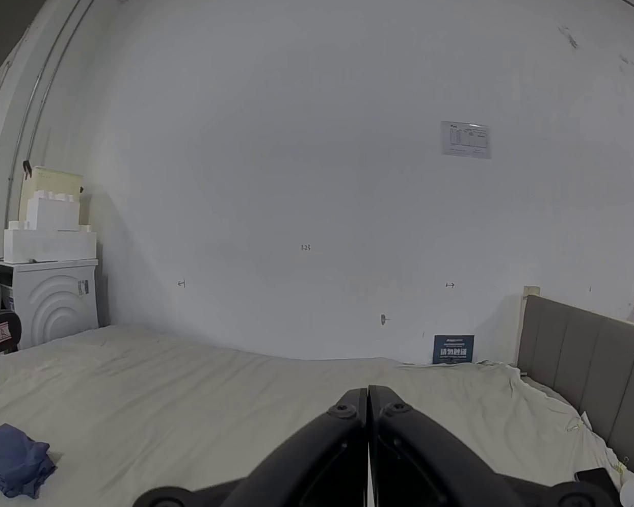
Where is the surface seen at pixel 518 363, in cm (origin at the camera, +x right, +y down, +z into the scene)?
(78.3, 44.1, 90.1)

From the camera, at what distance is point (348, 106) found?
119.5cm

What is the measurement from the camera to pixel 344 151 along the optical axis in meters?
1.20

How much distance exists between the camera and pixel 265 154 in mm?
1277

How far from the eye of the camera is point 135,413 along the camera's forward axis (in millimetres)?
615

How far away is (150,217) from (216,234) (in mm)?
459

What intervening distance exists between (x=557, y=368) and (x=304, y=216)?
1.11m

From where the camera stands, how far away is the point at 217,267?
132.7cm

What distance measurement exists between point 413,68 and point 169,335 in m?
1.76

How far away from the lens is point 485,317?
106.2 centimetres

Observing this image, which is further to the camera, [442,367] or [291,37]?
[291,37]

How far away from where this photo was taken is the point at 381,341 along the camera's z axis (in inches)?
45.59

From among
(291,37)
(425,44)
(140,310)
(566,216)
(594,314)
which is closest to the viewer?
(594,314)

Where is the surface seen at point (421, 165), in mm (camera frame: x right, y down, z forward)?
(427, -377, 1128)

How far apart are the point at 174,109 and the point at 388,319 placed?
5.162ft

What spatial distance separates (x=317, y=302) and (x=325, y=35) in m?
1.31

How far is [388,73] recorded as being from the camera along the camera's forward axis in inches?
45.44

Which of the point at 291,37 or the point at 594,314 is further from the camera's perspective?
the point at 291,37

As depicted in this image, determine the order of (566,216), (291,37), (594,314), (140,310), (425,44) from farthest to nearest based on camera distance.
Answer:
(140,310), (291,37), (425,44), (566,216), (594,314)

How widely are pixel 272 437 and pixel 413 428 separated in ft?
2.19

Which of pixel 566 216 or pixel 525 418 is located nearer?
pixel 525 418

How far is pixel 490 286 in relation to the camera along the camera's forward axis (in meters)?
1.06

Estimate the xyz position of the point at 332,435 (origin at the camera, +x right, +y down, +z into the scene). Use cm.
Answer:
(0.2, 5.1, 7.2)
